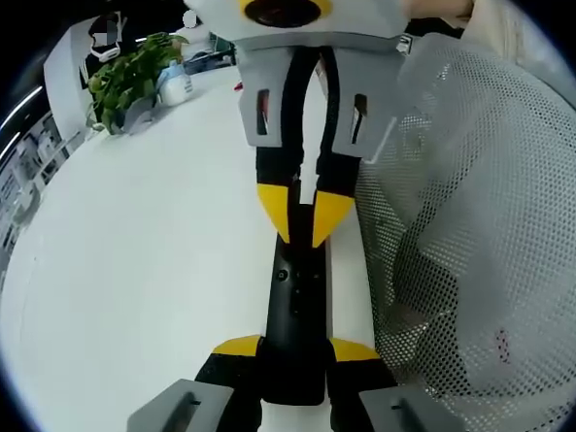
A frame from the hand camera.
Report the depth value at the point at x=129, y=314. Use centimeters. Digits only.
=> 12.7
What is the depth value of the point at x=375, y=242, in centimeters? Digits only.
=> 18.9
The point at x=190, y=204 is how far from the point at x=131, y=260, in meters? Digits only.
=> 0.091
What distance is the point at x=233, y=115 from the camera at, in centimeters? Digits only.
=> 37.0
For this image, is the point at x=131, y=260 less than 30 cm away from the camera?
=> yes
